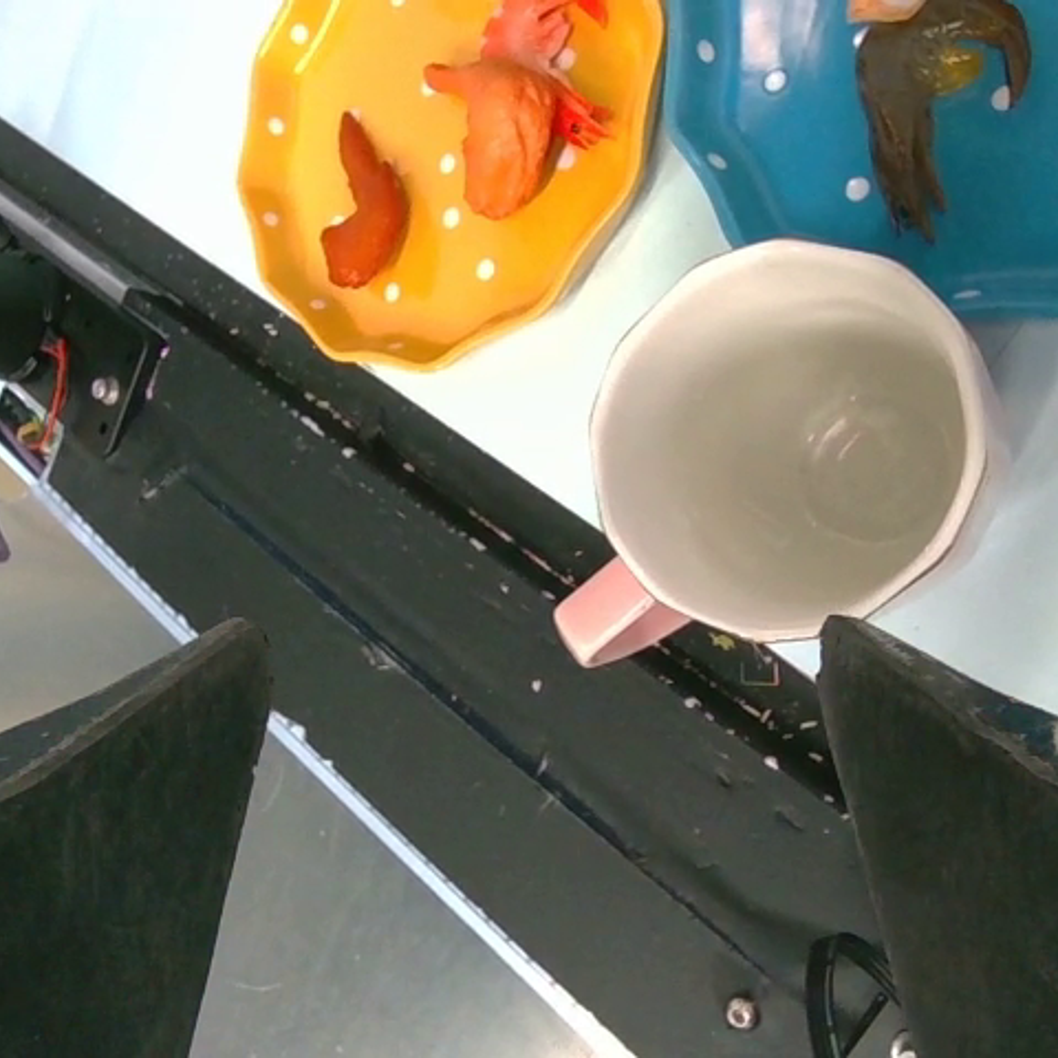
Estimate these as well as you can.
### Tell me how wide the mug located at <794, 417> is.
83 mm

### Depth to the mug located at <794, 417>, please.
277 mm

